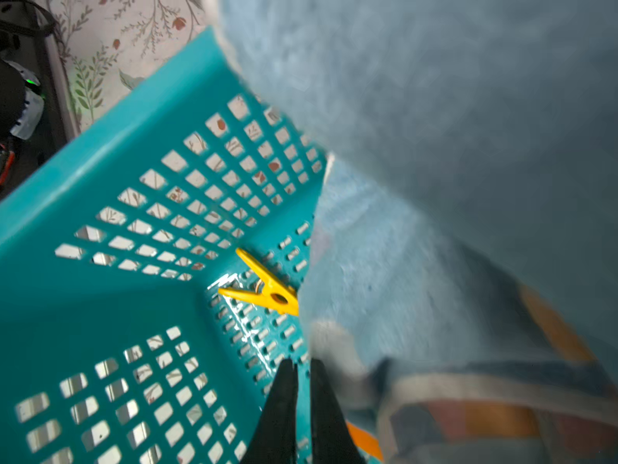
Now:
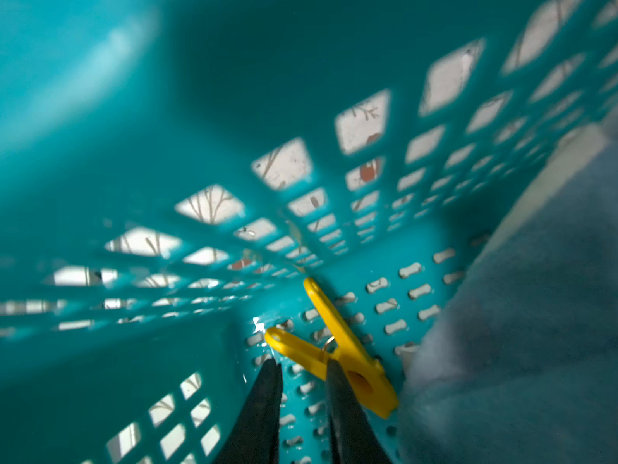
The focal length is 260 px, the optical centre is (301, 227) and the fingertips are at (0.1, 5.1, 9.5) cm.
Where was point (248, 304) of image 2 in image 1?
[205, 275]
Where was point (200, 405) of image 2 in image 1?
[182, 344]
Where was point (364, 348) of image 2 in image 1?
[283, 282]
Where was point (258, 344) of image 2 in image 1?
[217, 304]
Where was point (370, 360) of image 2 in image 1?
[285, 287]
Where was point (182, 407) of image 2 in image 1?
[169, 343]
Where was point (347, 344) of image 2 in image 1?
[269, 285]
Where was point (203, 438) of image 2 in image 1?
[185, 363]
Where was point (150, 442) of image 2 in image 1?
[149, 357]
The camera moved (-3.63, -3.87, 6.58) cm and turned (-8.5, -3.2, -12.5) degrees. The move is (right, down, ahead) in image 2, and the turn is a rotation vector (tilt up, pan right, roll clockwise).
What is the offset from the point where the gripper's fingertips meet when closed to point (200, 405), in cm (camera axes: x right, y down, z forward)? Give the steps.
In image 1: (182, 344)
Lens distortion: small
Without the rotation = (182, 344) rotated by (8.5, 3.2, 12.5) degrees = (187, 274)
Disparity in y = 274 - 405 = -131 px
Pixels from centre = 274 - 227 = 47 px
Depth = (focal length * move down - pixels from centre * move ahead) / disparity = (260 * (-3.87) - 47 * 6.58) / (-131) = (-1006.2 - 309.26) / (-131) = -1315.46 / (-131) = 10.0 cm
Right of the camera: about -3.9 cm
Down from the camera: about 6.3 cm
Offset = (right, down, depth) - fingertips = (-3.9, 6.3, 10.0) - (0.1, 5.1, 9.5) = (-4.0, 1.2, 0.5) cm
If I closed now, would that point be between the fingertips? maybe
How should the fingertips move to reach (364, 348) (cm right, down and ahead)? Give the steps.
In image 1: (283, 282)
Lens distortion: small
Without the rotation = (283, 282) rotated by (8.5, 3.2, 12.5) degrees = (291, 239)
Disparity in y = 239 - 348 = -109 px
Pixels from centre = 239 - 227 = 12 px
Depth = (focal length * move down - pixels from centre * move ahead) / disparity = (260 * (-3.87) - 12 * 6.58) / (-109) = (-1006.2 - 78.96) / (-109) = -1085.16 / (-109) = 10.0 cm
Right of the camera: about 2.4 cm
Down from the camera: about 4.3 cm
Offset = (right, down, depth) - fingertips = (2.4, 4.3, 10.0) - (0.1, 5.1, 9.5) = (2.3, -0.8, 0.5) cm
If I closed now, would that point be between the fingertips? maybe
